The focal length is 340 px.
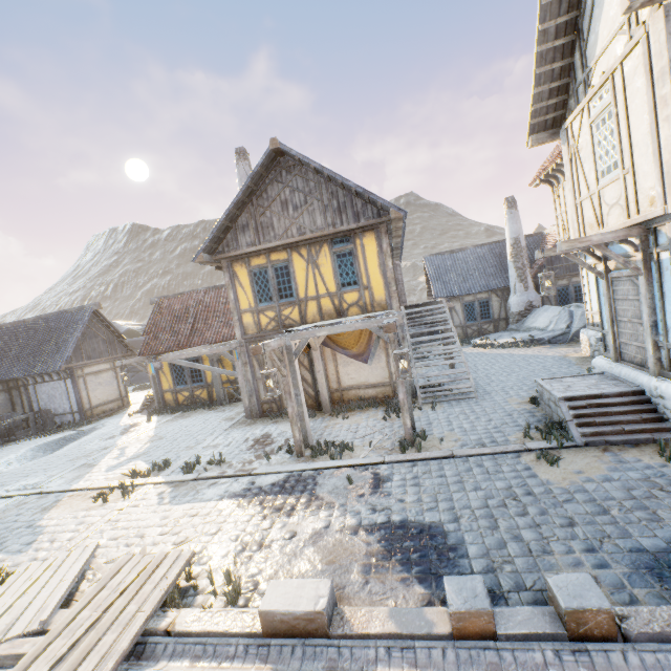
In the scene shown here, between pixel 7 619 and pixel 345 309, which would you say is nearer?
pixel 7 619

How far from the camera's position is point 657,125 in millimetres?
5434

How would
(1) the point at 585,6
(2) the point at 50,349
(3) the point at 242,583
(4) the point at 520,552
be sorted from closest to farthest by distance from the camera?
(4) the point at 520,552, (3) the point at 242,583, (1) the point at 585,6, (2) the point at 50,349

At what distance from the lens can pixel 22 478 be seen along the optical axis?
411 inches

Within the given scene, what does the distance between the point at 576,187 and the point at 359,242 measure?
19.5 feet

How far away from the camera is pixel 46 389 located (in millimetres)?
17391

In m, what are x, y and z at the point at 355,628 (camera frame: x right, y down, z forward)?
(0.21, 3.01, 3.44)

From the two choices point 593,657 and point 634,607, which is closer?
point 593,657

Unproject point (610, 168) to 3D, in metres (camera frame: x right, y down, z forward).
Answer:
(5.66, -3.44, 6.89)

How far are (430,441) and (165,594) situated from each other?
573cm

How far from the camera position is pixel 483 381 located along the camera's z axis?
12.0 metres

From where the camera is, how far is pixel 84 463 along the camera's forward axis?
35.4 ft

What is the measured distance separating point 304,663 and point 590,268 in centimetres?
925

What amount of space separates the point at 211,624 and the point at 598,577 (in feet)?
14.3

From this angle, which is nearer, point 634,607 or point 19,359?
point 634,607

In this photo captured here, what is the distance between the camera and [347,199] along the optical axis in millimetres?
10750

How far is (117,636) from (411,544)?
3.64 meters

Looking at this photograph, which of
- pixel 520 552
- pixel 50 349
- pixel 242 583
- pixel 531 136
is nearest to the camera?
pixel 520 552

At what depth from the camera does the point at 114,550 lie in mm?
5797

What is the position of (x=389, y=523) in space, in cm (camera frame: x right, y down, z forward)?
(84, 293, 522)

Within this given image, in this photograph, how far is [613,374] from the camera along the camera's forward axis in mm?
7875

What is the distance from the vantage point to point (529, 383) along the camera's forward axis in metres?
10.8

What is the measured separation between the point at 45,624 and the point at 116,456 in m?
7.63
